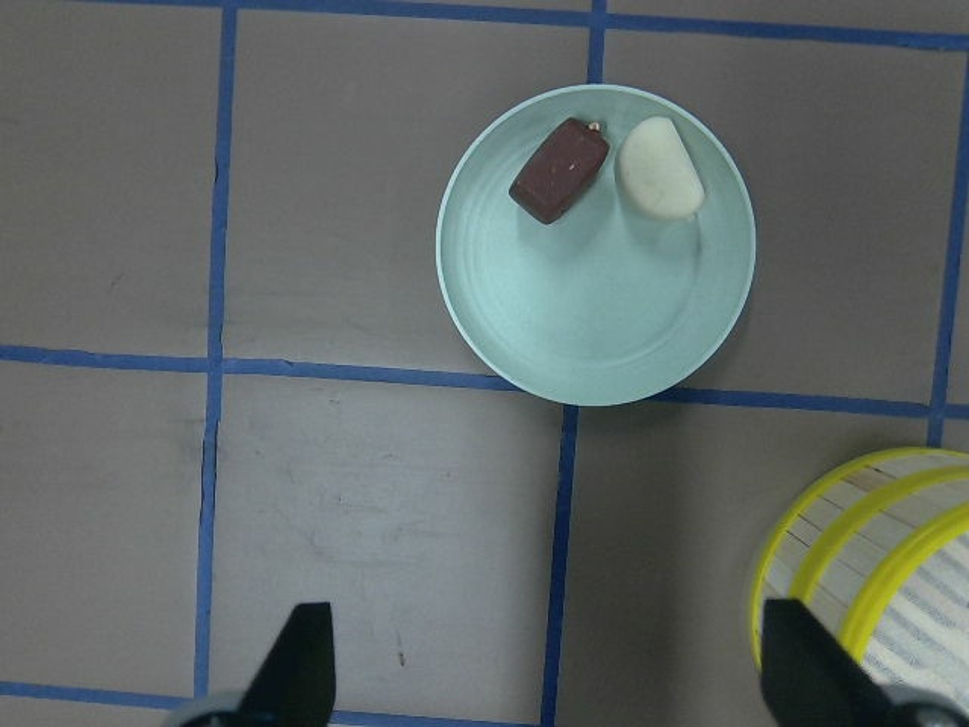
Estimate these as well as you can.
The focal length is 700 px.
fingertips to the plate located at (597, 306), full move in tool frame pls
(in centimetres)
=> right by 6.0 centimeters, up by 6.4 centimeters, forward by 31.2 centimeters
